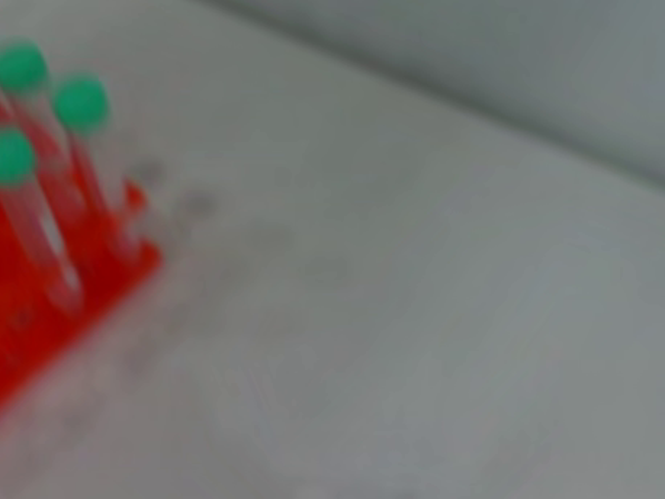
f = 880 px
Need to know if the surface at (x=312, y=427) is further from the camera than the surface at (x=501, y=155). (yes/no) no
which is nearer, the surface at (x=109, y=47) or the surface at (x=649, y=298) surface at (x=649, y=298)
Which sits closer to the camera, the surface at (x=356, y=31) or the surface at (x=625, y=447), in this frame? surface at (x=625, y=447)
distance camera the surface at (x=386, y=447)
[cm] 38.2
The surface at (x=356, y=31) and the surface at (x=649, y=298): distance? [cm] 20.9
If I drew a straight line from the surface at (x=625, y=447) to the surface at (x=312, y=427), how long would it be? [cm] 13.3
